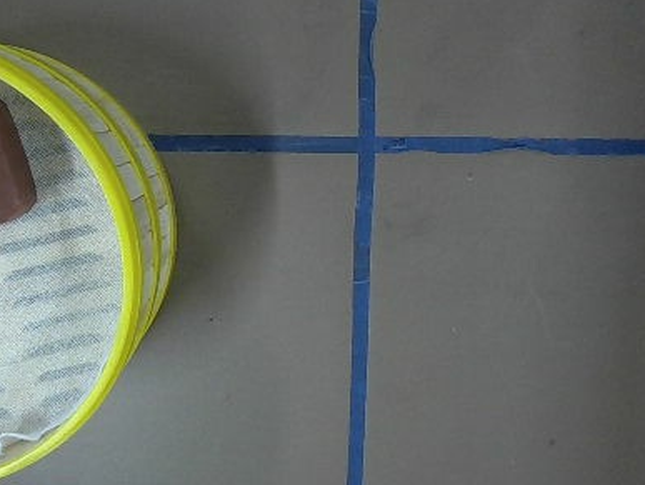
Where along the depth axis is the spot at (x=239, y=164), counting from the camera? I need it in centimeters. 46.4 cm
Where along the depth axis is the spot at (x=34, y=189), counting from the camera? I need it in centimeters. 37.5 cm
Where along the depth axis is the spot at (x=74, y=385), counting from the camera? I need it in centimeters. 39.4 cm
Where along the depth axis is the spot at (x=564, y=362), counting from the camera? I need it in centimeters. 49.2 cm
Where along the depth axis is the spot at (x=264, y=4), counting from the camera? I need it in centimeters. 45.0 cm
Where along the depth axis is the spot at (x=525, y=75), counting from the camera? I need it in centimeters. 46.1 cm
The spot at (x=244, y=440) is how far from the spot at (x=264, y=4)? I need it in centimeters. 27.0 cm
Is the spot at (x=244, y=440) less than 100 cm out from the lens? (Y/N) Y
